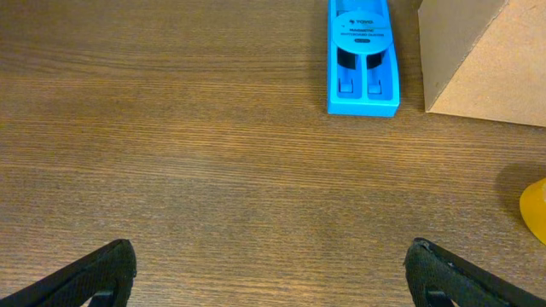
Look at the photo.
Q1. Before grasping the yellow highlighter at pixel (531, 195), does the gripper need to go left?
A1. no

Q2. left/right + up/down from the gripper's centerline to the blue whiteboard duster at pixel (363, 64)
Tell me briefly.
A2. About 7.2 cm right and 3.9 cm up.

Q3. How far forward, along the gripper's axis, is the yellow highlighter at pixel (531, 195) from the tips of the jaws? Tell me briefly.
A3. Estimated 7.6 cm.

Q4. Determine if the end effector, advanced 30 cm along its pointing direction, would still be short of the blue whiteboard duster at pixel (363, 64).
A4. no

